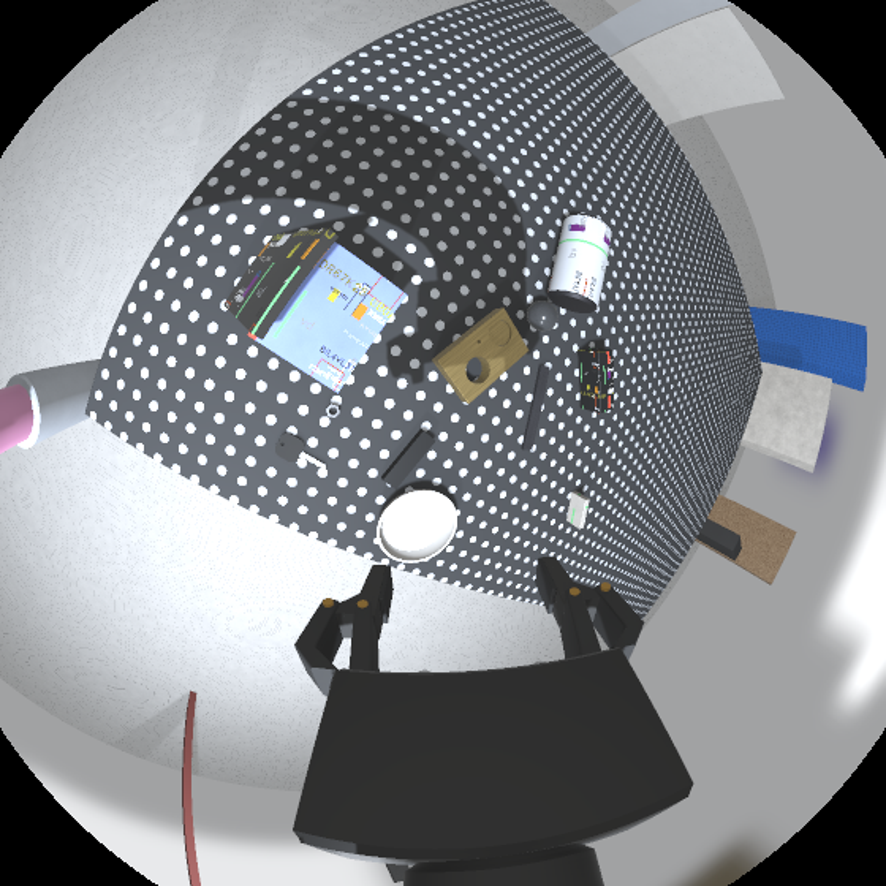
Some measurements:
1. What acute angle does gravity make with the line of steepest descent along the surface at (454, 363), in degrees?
89
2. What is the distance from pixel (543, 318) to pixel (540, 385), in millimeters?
92
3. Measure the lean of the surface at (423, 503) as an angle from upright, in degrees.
90
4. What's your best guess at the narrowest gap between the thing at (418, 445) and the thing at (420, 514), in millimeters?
8
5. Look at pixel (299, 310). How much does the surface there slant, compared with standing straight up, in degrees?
90
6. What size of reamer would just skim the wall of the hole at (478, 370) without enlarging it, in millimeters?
31
